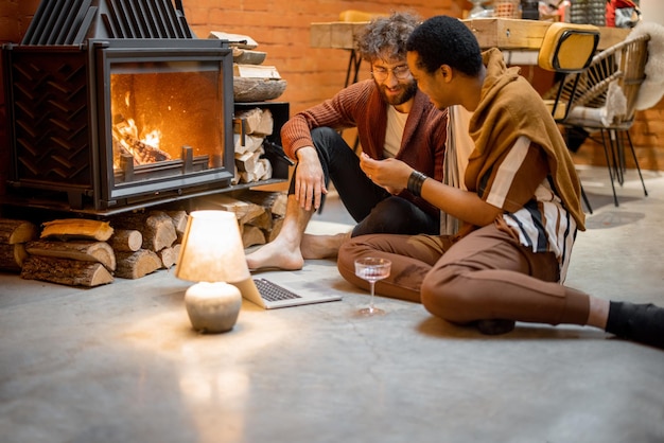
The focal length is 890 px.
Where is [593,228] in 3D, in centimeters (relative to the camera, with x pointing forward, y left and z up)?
(429, -126, -3)

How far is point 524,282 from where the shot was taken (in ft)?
7.97

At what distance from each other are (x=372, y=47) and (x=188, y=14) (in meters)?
1.36

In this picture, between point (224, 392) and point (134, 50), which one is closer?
point (224, 392)

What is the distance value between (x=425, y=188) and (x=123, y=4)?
1299 millimetres

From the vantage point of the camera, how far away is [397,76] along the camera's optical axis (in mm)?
3113

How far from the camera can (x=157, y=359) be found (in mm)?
2350

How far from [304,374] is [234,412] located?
0.95ft

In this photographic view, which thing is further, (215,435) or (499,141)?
(499,141)

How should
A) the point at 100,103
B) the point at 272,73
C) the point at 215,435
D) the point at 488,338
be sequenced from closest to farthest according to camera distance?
the point at 215,435 < the point at 488,338 < the point at 100,103 < the point at 272,73

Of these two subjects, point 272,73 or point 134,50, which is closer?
point 134,50

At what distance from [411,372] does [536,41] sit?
2.60m

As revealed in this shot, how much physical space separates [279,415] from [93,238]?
1.38m

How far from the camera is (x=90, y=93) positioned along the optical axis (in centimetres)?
297

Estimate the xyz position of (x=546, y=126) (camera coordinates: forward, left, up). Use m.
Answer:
(2.55, -0.62, 0.27)

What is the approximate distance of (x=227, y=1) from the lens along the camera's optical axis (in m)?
4.29

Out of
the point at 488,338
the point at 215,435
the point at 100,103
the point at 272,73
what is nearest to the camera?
the point at 215,435

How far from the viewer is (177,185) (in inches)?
131

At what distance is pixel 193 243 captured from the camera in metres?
2.47

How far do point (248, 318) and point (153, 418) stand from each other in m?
0.77

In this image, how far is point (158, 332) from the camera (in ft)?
8.48

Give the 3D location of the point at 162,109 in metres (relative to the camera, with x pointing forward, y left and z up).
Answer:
(3.46, 0.66, 0.43)

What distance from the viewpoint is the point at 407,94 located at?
3.17m
